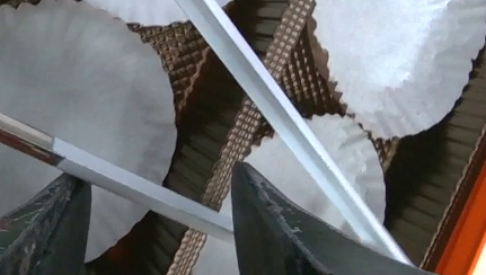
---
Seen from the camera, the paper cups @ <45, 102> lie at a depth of 15.6 cm.
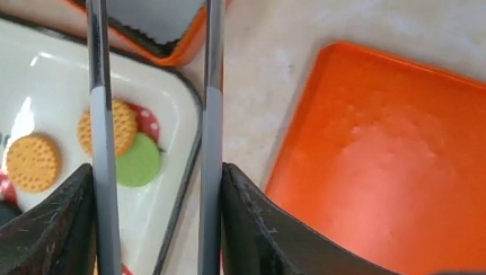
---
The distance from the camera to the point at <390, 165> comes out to 37.8 cm.
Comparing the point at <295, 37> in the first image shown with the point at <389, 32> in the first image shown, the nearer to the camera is the point at <295, 37> in the first image shown.
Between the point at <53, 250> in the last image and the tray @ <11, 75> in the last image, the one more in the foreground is the point at <53, 250> in the last image.
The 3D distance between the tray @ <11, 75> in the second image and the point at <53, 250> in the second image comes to 34.6 cm.
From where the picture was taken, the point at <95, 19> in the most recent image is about 13.6 cm away.
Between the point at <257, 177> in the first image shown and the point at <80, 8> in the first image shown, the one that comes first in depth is the point at <257, 177> in the first image shown.
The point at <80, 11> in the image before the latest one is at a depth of 15.6 cm.
